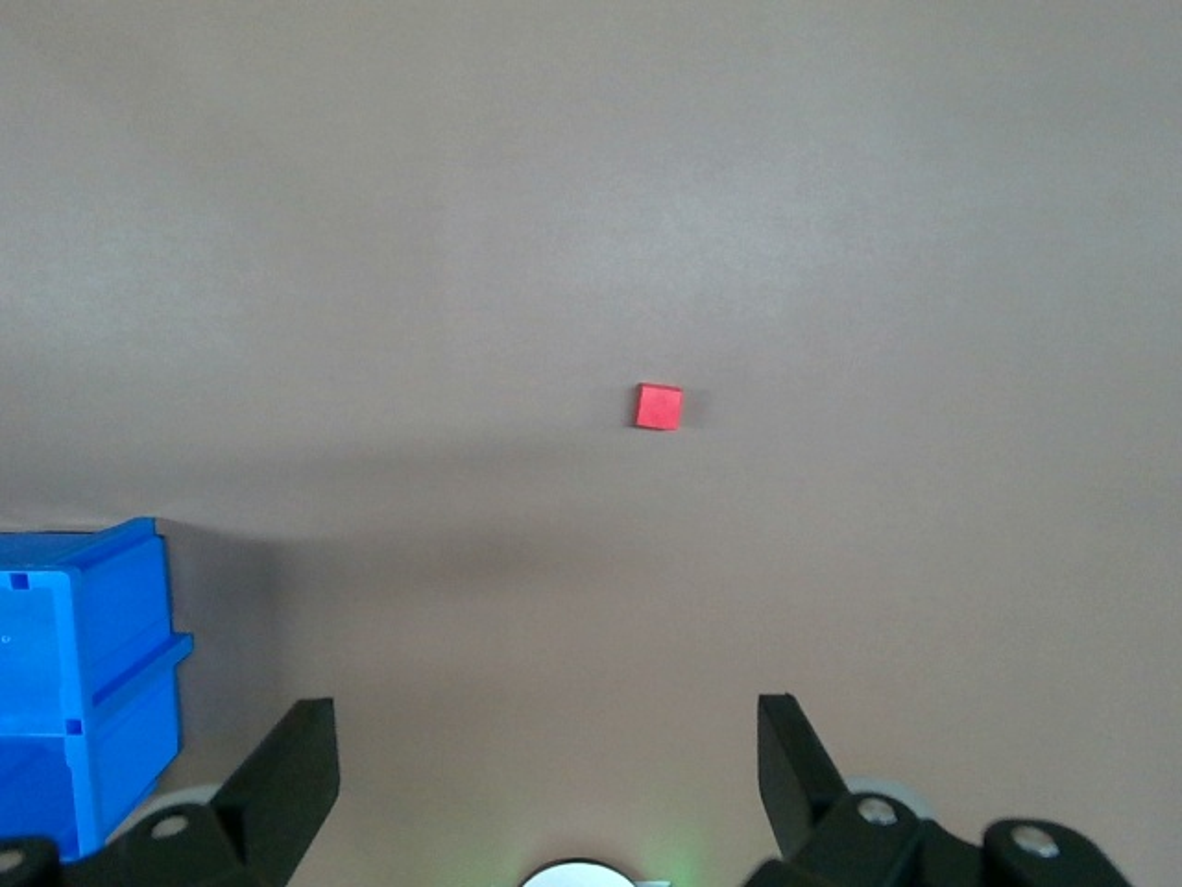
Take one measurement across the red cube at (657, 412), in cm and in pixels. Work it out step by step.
Physical span ~ 4.0 cm
Edge pixels: (656, 430), (661, 384)
Apparent span = sqrt((661 - 656)**2 + (430 - 384)**2) = 46 px
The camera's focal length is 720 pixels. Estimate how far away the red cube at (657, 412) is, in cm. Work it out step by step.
Distance from the camera = focal length * physical span / apparent span = 720 * 4.0 / 46 = 62.6 cm
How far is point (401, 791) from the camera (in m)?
0.713
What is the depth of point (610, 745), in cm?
70.0
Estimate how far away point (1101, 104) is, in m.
0.595
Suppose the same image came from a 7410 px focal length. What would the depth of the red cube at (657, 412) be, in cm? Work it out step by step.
Distance from the camera = focal length * physical span / apparent span = 7410 * 4.0 / 46 = 644.3 cm
